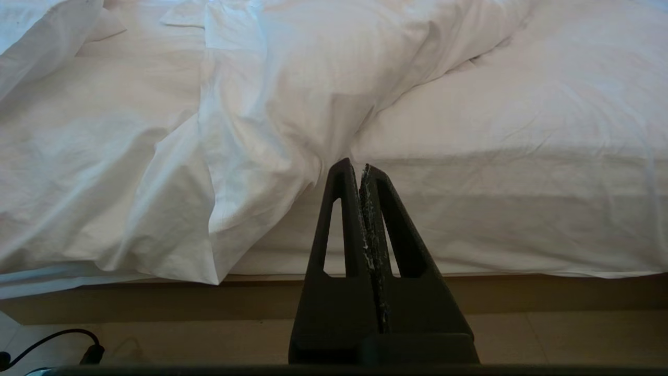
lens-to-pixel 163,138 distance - 36.3 centimetres
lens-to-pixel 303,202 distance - 40.2 centimetres
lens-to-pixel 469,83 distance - 45.2 centimetres
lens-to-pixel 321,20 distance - 39.3 centimetres
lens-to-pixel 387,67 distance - 37.3 centimetres
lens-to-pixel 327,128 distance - 34.7 centimetres
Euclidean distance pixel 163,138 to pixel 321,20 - 22.4 centimetres
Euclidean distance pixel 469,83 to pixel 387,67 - 14.6 centimetres
